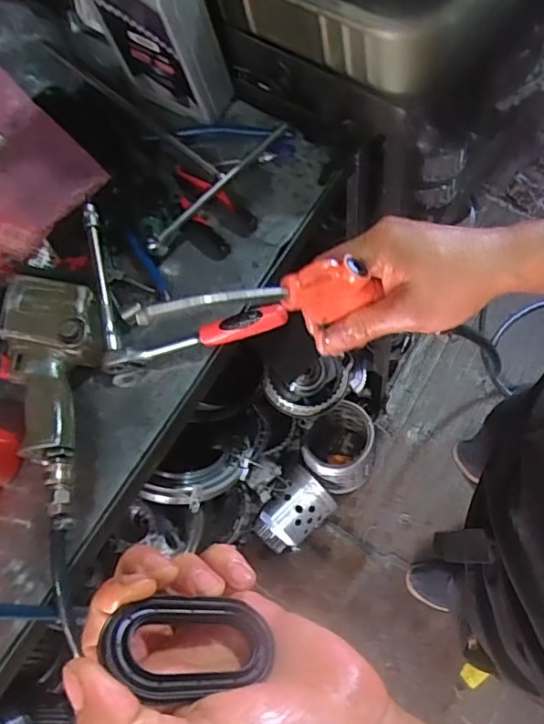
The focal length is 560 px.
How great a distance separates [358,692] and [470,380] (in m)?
1.216

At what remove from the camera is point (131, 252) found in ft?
2.266

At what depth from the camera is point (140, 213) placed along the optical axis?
685 mm

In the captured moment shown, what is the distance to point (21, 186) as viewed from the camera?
2.379 ft

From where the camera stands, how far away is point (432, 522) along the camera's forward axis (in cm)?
125.5

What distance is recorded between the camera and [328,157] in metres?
0.681

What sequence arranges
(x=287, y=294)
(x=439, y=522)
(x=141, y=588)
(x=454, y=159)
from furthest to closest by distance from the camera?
1. (x=439, y=522)
2. (x=454, y=159)
3. (x=287, y=294)
4. (x=141, y=588)

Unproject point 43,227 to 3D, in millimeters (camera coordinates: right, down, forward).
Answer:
(-252, -145, 714)

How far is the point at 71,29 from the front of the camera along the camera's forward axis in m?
0.871

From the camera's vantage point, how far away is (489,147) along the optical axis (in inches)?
41.94

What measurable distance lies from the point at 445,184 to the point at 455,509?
73.1 cm

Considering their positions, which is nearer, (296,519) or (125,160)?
(125,160)

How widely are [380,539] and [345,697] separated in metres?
1.112

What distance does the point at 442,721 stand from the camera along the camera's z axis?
3.525 ft

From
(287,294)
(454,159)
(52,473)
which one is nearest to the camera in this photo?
(287,294)

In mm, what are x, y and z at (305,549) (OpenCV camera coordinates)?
(82, 446, 1263)

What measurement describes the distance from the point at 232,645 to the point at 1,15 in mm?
884

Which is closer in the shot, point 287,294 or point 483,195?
point 287,294

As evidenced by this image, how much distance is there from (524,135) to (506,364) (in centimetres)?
69.4

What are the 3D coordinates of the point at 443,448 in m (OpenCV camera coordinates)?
(0.429, 0.218, 1.318)

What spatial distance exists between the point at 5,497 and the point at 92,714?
493 millimetres

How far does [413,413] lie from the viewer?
1.353 m

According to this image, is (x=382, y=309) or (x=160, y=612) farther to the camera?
(x=382, y=309)
